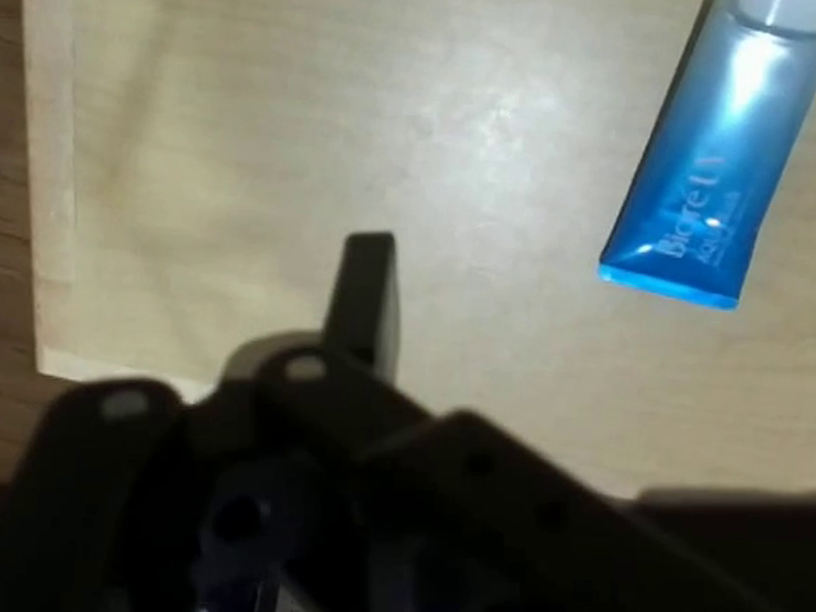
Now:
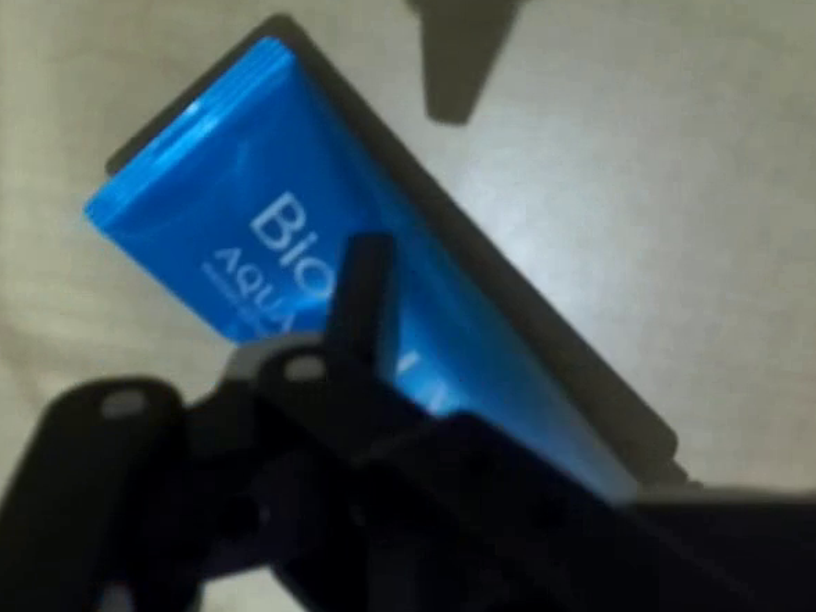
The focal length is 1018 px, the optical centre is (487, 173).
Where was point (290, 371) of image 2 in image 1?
on the gripper
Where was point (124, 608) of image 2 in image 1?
on the gripper
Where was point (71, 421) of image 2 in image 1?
on the gripper
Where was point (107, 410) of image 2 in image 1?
on the gripper
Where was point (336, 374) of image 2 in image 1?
on the gripper
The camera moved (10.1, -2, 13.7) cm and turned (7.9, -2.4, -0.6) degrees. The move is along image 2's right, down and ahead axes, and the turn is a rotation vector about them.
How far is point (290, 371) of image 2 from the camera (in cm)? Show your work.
Same point in image 1: it moves with the camera, so can't triangulate
Estimated depth ≈ 11.5 cm
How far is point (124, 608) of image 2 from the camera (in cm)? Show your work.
Same point in image 1: it moves with the camera, so can't triangulate
Estimated depth ≈ 8.3 cm
